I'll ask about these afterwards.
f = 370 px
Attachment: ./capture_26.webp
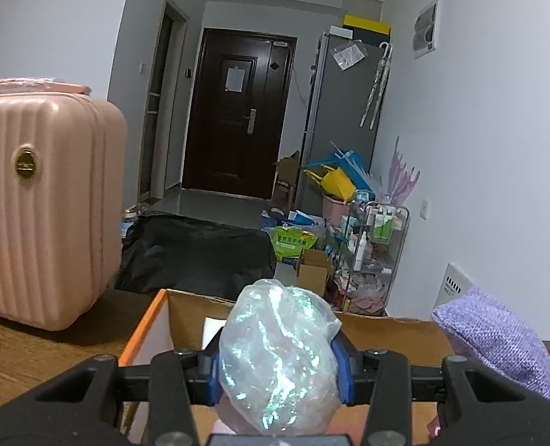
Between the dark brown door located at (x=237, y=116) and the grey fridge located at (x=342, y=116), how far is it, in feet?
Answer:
roughly 7 feet
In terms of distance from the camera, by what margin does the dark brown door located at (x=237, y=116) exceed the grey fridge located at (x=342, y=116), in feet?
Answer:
roughly 6 feet
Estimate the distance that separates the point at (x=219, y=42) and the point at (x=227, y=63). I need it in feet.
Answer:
roughly 1 foot
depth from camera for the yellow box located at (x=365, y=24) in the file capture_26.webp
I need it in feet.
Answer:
roughly 9 feet
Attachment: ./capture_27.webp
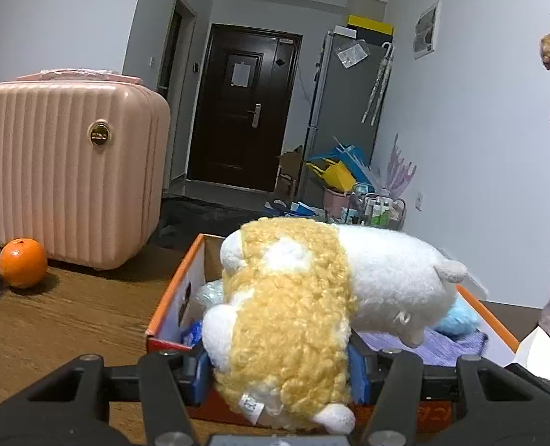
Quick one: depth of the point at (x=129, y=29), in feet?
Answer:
roughly 7 feet
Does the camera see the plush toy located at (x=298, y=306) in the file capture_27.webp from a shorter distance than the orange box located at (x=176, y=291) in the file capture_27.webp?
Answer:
yes
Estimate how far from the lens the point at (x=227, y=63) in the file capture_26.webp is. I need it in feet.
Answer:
roughly 14 feet
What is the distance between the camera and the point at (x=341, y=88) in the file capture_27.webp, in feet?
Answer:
roughly 9 feet
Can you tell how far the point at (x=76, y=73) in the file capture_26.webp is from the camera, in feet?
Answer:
roughly 7 feet
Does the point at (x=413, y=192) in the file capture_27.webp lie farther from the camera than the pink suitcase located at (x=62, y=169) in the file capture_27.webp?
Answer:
yes
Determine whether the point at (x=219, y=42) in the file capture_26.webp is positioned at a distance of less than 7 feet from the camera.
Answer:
no
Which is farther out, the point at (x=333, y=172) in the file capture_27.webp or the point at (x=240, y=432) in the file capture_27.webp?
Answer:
the point at (x=333, y=172) in the file capture_27.webp
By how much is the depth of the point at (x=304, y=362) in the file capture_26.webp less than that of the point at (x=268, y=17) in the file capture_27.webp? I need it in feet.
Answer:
13 feet
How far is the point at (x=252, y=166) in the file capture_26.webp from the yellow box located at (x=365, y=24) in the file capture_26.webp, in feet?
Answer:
roughly 8 feet
